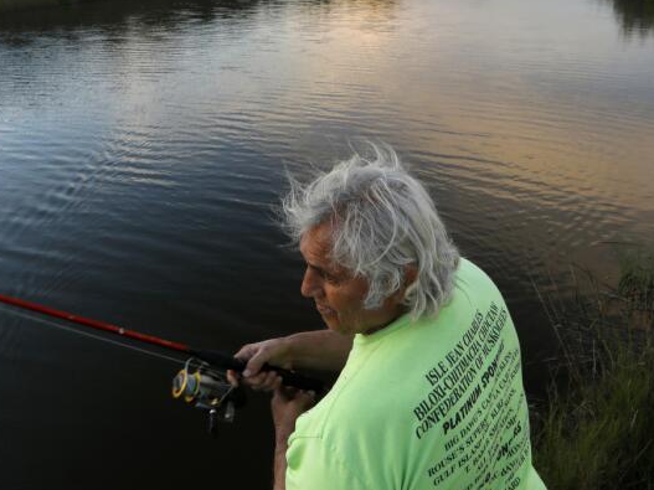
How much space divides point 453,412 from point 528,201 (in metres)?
7.73

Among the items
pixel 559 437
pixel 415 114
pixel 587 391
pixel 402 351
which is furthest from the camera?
pixel 415 114

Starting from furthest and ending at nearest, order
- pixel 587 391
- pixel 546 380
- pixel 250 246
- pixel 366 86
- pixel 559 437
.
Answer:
1. pixel 366 86
2. pixel 250 246
3. pixel 546 380
4. pixel 587 391
5. pixel 559 437

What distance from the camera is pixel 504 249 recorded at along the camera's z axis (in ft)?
24.9

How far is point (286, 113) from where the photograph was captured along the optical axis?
1327cm

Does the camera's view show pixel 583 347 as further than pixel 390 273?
Yes

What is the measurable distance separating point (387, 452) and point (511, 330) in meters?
0.57

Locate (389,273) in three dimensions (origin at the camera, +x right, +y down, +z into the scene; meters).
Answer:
(0.14, 0.06, 1.56)

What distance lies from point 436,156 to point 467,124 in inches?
86.6

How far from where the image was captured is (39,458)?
190 inches

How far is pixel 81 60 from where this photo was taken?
19229mm

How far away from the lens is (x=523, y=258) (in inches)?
292

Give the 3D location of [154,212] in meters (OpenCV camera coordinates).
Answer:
(-2.28, -0.45, 8.56)

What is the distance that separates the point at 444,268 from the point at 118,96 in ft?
47.8

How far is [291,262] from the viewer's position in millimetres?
7435

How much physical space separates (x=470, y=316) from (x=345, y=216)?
1.28ft

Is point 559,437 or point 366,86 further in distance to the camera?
point 366,86

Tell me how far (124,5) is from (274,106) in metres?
24.7

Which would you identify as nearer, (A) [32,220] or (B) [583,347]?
(B) [583,347]

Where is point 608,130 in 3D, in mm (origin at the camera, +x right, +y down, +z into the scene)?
(5127, -2140, 12136)

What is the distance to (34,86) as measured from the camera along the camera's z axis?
1580 cm

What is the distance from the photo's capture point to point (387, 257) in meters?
1.57

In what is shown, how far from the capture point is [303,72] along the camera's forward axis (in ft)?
56.6
